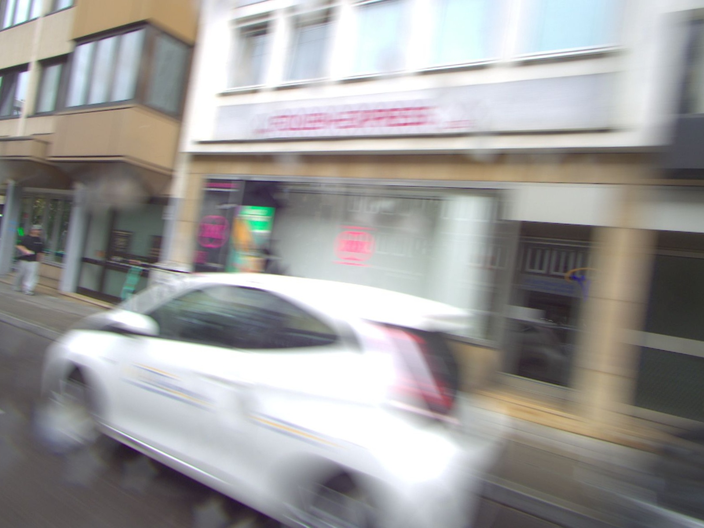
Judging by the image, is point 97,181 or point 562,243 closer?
point 562,243

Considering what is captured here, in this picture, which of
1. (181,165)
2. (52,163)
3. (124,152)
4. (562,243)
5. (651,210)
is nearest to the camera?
(651,210)

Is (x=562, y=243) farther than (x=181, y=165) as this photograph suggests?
No

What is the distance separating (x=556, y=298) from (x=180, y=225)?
7.44 meters

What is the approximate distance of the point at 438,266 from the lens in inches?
264

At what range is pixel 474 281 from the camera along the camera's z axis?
231 inches

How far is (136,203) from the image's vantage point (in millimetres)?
9655

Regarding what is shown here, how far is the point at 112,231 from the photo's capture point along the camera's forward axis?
995cm

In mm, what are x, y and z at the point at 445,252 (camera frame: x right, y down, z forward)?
(1294, -152, 6098)

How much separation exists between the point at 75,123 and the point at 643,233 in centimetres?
1025

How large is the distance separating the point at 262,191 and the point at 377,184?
7.30 feet

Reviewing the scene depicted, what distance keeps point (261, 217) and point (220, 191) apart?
43.5 inches

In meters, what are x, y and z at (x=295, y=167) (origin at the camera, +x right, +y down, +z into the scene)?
(-0.96, -1.57, 7.36)

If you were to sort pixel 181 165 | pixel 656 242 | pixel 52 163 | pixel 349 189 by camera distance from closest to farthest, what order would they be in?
pixel 656 242 < pixel 349 189 < pixel 181 165 < pixel 52 163

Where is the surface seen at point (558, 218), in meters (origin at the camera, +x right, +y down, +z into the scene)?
(2.49, -0.52, 5.41)

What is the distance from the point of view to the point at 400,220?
23.2ft

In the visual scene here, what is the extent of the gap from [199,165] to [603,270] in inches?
277

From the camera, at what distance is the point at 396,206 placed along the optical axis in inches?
281

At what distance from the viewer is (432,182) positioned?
617 cm

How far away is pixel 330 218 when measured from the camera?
7.69 meters

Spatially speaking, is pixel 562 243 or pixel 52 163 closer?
pixel 562 243

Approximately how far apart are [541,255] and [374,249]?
360 cm

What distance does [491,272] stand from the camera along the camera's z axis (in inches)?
298
